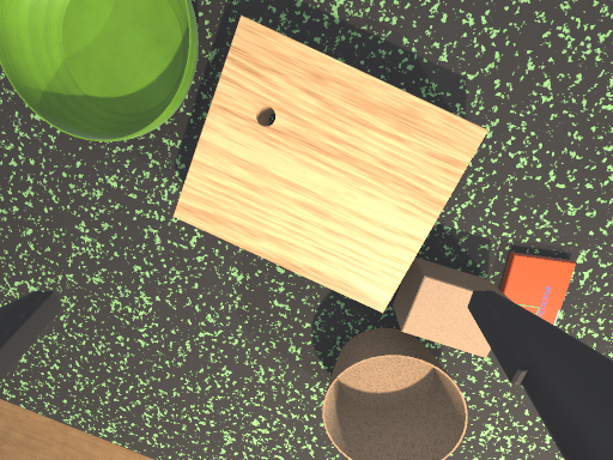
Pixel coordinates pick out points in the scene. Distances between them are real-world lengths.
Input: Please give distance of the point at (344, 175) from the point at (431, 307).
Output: Approx. 0.114 m.
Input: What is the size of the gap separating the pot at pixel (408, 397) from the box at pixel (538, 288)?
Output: Approx. 0.056 m.
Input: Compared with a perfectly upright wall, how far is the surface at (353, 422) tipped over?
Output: Approx. 11°.
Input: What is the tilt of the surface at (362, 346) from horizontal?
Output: Approx. 79°.
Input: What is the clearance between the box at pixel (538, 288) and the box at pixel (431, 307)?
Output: Approx. 0.011 m.
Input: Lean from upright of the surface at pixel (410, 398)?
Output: Approx. 89°.
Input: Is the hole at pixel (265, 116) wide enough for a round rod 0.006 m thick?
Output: Yep.
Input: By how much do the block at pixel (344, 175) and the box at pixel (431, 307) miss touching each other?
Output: Approx. 0.011 m.
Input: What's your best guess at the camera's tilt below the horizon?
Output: Approx. 75°.
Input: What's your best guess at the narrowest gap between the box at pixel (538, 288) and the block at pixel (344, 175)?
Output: Approx. 0.079 m.
